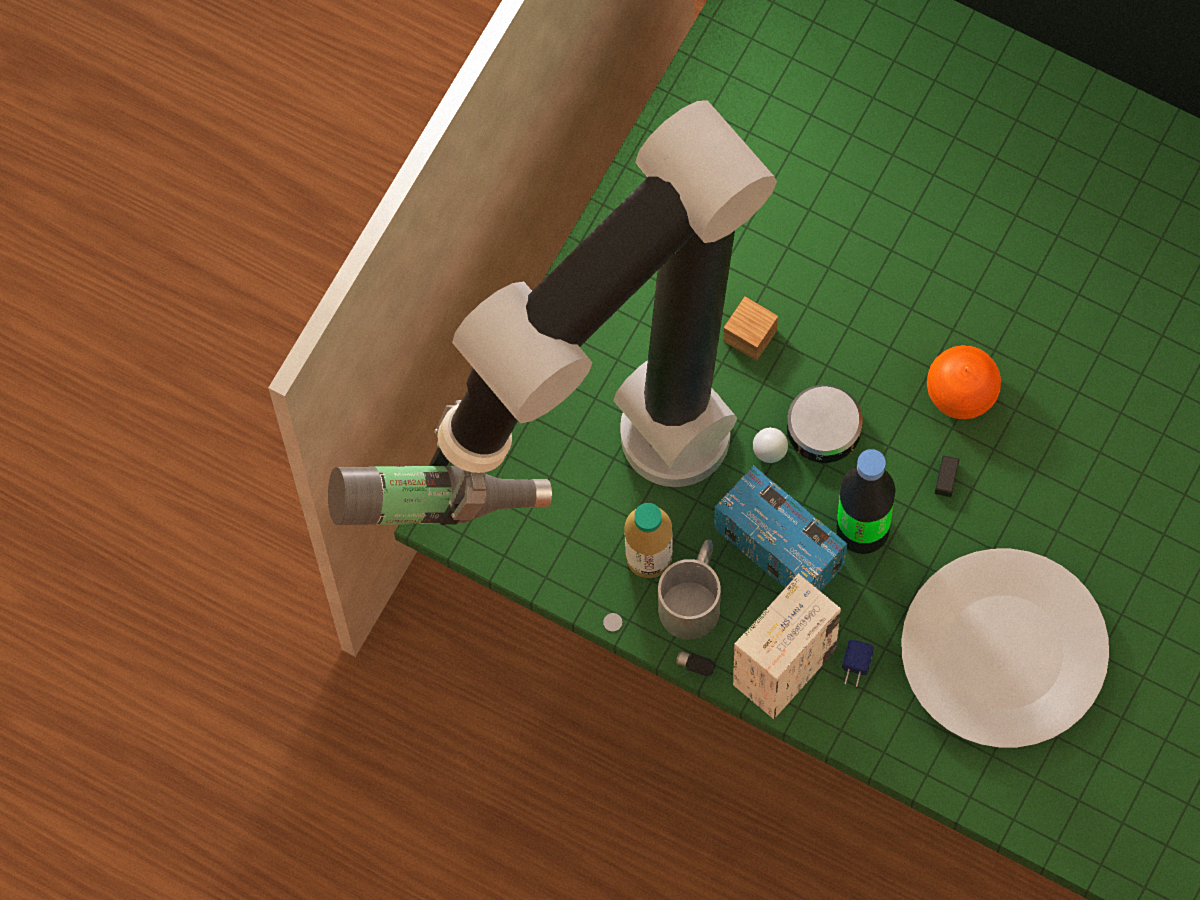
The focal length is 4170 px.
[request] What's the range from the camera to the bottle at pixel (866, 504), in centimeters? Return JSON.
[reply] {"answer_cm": 455}
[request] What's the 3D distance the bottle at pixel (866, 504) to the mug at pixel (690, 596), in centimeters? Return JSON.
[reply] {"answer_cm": 25}
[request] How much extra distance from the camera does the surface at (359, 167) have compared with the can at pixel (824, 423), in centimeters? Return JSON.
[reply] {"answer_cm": 84}
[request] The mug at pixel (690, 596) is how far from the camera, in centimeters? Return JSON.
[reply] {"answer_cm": 468}
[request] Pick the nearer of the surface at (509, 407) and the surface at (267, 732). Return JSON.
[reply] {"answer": "surface at (509, 407)"}
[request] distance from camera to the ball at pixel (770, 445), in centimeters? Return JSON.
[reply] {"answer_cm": 470}
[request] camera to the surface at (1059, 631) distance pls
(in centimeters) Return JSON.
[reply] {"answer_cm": 466}
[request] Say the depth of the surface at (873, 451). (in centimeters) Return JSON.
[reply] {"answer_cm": 449}
